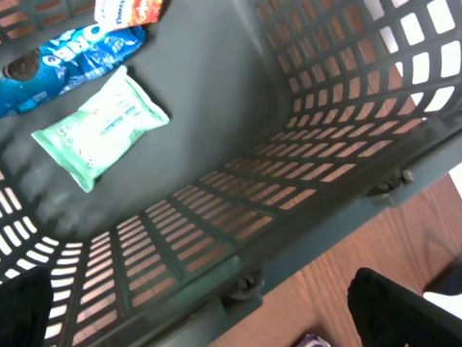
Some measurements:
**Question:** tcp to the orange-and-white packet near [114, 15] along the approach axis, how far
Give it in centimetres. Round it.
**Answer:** 29 centimetres

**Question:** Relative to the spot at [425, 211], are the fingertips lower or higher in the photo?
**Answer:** lower

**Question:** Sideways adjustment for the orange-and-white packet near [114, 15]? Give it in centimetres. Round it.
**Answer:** left 9 centimetres

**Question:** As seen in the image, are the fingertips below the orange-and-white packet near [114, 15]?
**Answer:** yes

